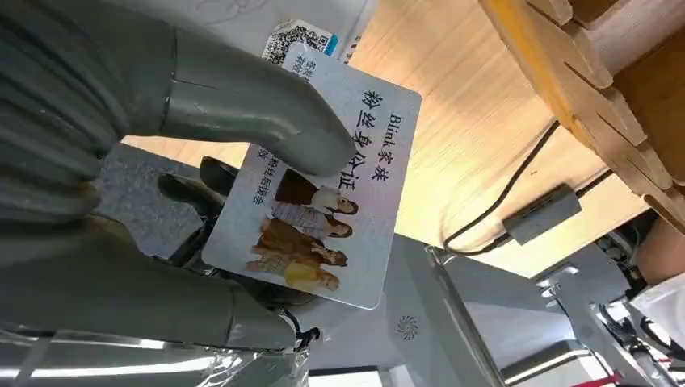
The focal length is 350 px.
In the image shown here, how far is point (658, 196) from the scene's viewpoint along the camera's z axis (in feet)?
0.469

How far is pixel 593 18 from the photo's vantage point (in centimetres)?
9.8

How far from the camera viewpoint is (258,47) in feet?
0.431

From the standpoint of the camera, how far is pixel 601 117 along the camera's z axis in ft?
0.436

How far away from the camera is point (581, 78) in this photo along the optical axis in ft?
0.392

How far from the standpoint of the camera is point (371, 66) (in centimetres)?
18.7
